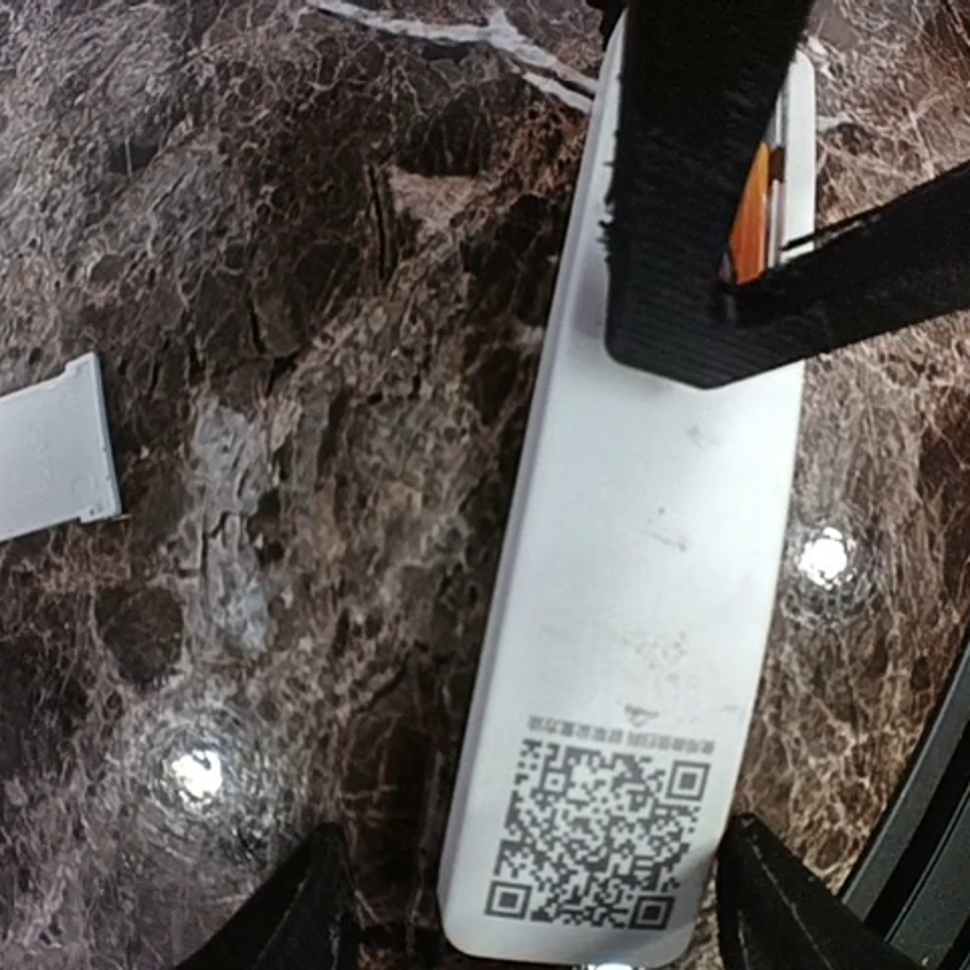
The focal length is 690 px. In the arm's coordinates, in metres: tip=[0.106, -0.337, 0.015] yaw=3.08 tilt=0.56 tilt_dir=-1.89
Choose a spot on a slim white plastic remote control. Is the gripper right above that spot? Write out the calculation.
Slim white plastic remote control: at (631, 607)
Spot straight below the gripper: (539, 855)
Offset right in the picture ≈ 0.009 m
Offset up in the picture ≈ 0.038 m
Picture right, in the arm's axes = (cos(yaw), sin(yaw)) = (cos(3.08), sin(3.08)) = (-0.998, 0.062)
Picture up, in the arm's axes = (-sin(yaw), cos(yaw)) = (-0.062, -0.998)
Move = offset right × picture right + offset up × picture up = 0.009 × (-0.998, 0.062) + 0.038 × (-0.062, -0.998) = (-0.011, -0.037) m
Goal = tip + move = (0.106, -0.337) + (-0.011, -0.037) = (0.095, -0.374) m
Length of the move = √((-0.011)² + (-0.037)²) = 0.039 m
Lined up (within 0.02 m)? 0.039 ≥ 0.02, so no
